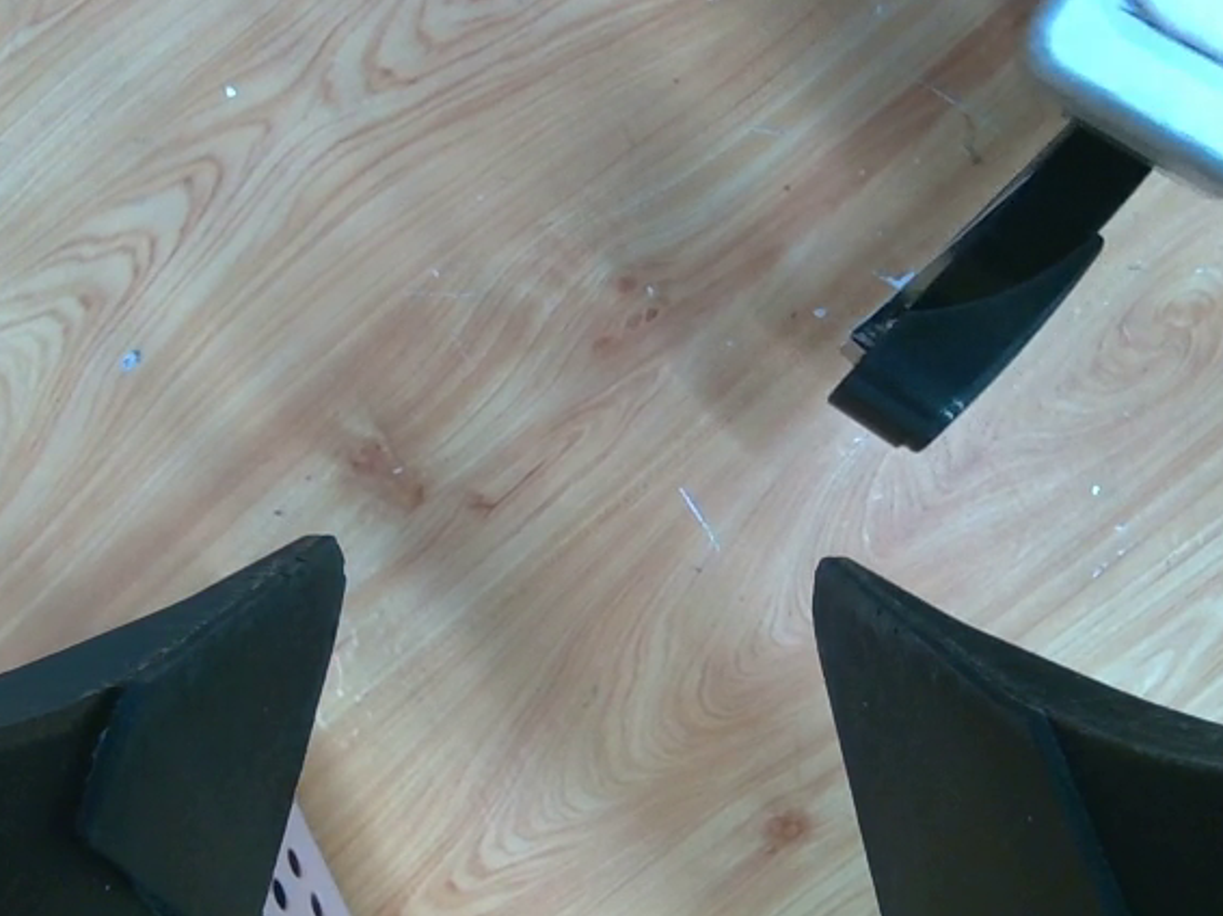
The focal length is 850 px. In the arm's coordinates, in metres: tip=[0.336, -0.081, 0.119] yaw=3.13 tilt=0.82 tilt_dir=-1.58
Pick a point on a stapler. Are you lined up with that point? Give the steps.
Stapler: at (1141, 42)
Spot straight below the gripper: (579, 504)
Offset right in the image ~ 0.071 m
Offset up in the image ~ 0.075 m
Image right, in the arm's axes = (cos(yaw), sin(yaw)) = (cos(3.13), sin(3.13)) = (-1.000, 0.012)
Image up, in the arm's axes = (-sin(yaw), cos(yaw)) = (-0.012, -1.000)
Move = offset right * image right + offset up * image up = 0.071 * (-1.000, 0.012) + 0.075 * (-0.012, -1.000) = (-0.072, -0.074) m
Target = tip + move = (0.336, -0.081) + (-0.072, -0.074) = (0.264, -0.155) m
Length of the move = sqrt((-0.072)**2 + (-0.074)**2) = 0.103 m
Lined up (within 0.02 m)? 0.103 >= 0.02, so no
